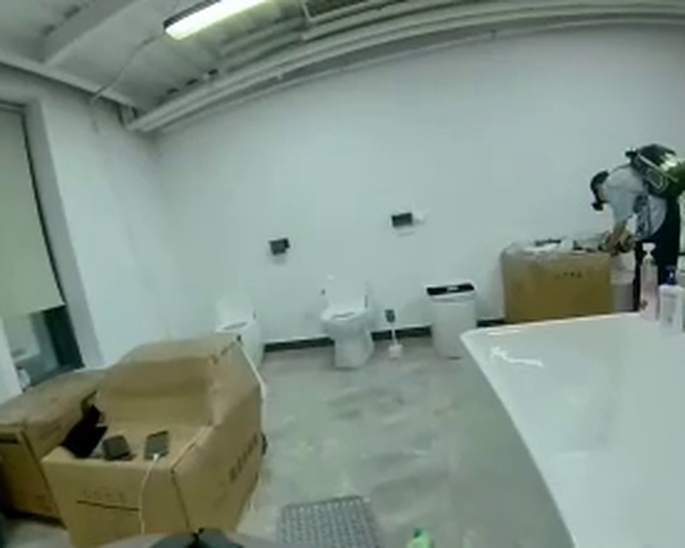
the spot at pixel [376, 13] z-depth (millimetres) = 2749
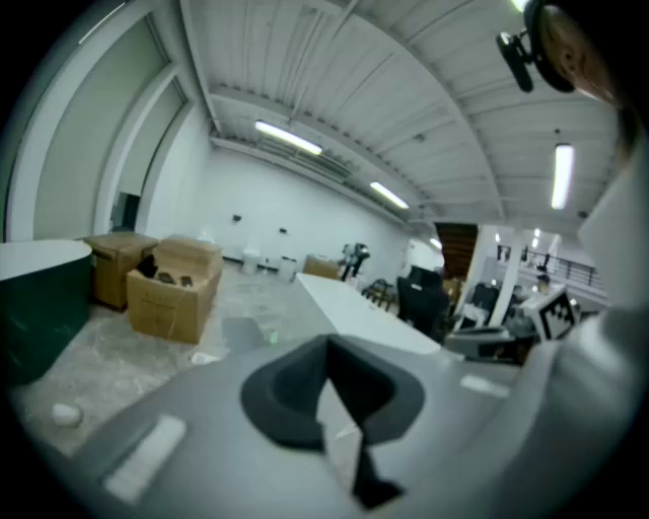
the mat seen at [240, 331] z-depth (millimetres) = 1229
